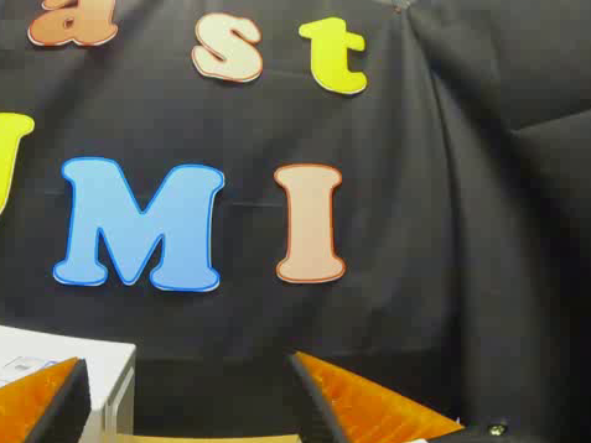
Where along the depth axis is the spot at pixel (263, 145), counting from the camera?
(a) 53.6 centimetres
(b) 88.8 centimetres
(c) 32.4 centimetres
b
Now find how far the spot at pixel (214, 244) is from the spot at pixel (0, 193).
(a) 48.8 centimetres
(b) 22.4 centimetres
a
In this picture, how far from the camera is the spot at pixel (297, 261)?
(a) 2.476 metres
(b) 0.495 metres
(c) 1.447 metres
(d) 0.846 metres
d
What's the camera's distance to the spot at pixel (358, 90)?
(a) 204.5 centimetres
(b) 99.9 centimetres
b
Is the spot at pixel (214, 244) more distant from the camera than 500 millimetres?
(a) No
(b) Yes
b
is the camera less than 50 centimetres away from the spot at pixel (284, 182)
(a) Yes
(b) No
b
